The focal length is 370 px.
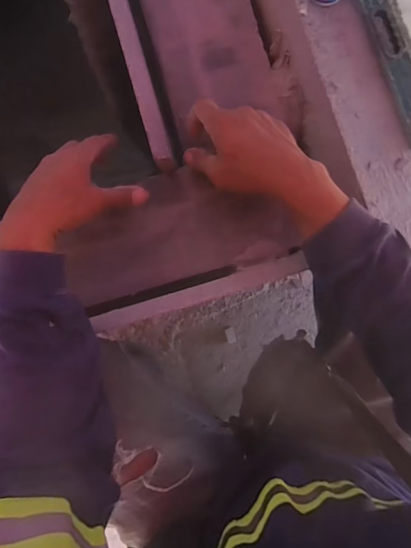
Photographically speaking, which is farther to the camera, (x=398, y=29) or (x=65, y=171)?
(x=398, y=29)

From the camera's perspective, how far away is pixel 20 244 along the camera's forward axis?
331 millimetres

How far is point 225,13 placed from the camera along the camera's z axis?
0.466m

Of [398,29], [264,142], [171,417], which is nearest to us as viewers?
[264,142]

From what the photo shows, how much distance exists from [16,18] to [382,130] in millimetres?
1551

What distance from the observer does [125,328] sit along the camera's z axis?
83.6cm

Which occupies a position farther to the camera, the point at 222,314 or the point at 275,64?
the point at 222,314

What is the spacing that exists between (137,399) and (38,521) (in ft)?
0.472

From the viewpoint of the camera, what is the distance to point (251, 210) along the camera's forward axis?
468mm

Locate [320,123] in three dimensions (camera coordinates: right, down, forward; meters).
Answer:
(0.135, -0.178, 0.423)

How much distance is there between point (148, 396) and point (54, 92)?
68.92 inches

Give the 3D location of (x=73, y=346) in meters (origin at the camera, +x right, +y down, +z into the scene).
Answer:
(-0.120, 0.064, 0.342)

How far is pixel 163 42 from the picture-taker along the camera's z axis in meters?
0.468

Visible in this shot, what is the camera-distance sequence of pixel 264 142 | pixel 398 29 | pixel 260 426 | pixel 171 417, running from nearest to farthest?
pixel 264 142
pixel 171 417
pixel 260 426
pixel 398 29

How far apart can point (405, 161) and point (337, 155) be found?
506mm

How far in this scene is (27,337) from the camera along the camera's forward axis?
326 mm

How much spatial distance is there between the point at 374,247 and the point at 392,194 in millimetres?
566

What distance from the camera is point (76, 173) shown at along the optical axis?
1.214 ft

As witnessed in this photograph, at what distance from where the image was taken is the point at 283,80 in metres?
0.449

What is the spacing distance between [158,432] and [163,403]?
0.030 meters

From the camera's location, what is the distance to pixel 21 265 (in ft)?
1.077

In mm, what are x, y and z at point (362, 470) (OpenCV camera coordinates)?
(169, 210, 428)

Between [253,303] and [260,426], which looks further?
[253,303]
